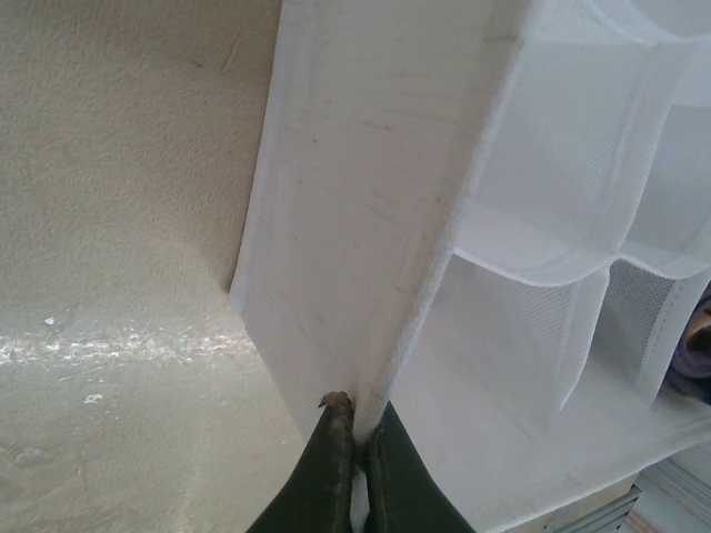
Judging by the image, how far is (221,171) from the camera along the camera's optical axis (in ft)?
0.48

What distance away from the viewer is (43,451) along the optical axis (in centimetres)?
15.5

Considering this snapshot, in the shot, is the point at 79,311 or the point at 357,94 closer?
the point at 357,94

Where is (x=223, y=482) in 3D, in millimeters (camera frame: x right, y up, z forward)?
(-61, -106, 207)

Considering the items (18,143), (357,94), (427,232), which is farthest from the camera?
(18,143)

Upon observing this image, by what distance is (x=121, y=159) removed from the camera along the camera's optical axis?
0.13 m

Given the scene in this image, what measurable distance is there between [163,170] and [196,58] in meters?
0.04

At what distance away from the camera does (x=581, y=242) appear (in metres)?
0.13

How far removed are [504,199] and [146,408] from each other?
6.10 inches

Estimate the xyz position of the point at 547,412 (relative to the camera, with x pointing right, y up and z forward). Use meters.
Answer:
(0.067, -0.051, 0.147)

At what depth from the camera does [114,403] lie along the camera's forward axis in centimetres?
16.2

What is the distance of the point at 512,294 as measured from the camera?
15.6 cm

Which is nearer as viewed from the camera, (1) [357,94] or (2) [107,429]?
(1) [357,94]

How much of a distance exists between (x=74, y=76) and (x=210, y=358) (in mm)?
108

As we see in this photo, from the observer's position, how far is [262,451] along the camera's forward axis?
0.21 m

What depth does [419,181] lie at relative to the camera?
0.216 ft

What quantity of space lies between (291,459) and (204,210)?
0.14m

